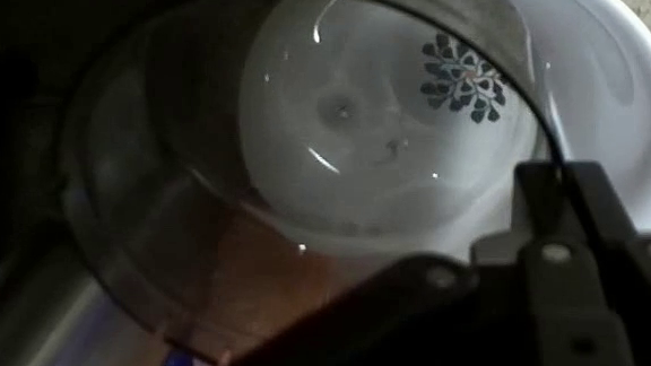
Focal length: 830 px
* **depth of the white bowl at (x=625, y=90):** 10 in
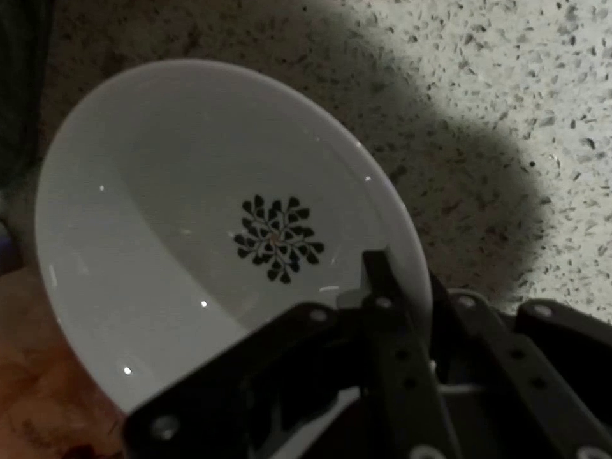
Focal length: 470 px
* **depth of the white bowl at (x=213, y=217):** 8 in
